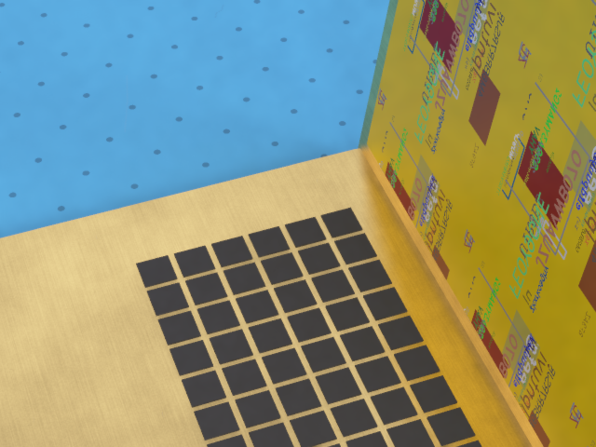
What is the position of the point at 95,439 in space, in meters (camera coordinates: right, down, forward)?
(-0.088, 0.094, 0.651)

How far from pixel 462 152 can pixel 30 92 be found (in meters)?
0.278

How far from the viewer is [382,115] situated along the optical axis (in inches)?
29.41

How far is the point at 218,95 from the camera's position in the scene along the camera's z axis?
829 millimetres

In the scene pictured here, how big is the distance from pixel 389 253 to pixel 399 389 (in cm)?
8.4

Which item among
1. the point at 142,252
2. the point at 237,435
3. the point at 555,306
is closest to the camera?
the point at 555,306

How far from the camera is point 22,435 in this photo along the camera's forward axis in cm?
65.3

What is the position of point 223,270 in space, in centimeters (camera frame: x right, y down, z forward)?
(-3.6, 2.3, 72.0)

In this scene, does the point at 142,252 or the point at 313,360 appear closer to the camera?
the point at 313,360

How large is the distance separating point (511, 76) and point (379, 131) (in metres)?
0.144

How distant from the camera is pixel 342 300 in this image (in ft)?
2.318

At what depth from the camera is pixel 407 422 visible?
656 mm

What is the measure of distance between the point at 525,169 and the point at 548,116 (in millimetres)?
31

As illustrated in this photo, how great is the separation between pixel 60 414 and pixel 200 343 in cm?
7.2

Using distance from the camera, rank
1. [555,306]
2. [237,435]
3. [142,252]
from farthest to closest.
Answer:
[142,252] > [237,435] > [555,306]

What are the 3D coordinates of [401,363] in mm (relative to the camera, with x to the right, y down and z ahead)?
(47, 63, 678)

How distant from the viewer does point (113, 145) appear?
31.53 inches

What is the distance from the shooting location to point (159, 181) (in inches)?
30.77

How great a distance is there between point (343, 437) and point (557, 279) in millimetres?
119

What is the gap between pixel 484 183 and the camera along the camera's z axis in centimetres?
65.4

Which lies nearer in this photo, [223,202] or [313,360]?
[313,360]

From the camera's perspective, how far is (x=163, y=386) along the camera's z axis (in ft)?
2.201

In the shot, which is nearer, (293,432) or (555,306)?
(555,306)
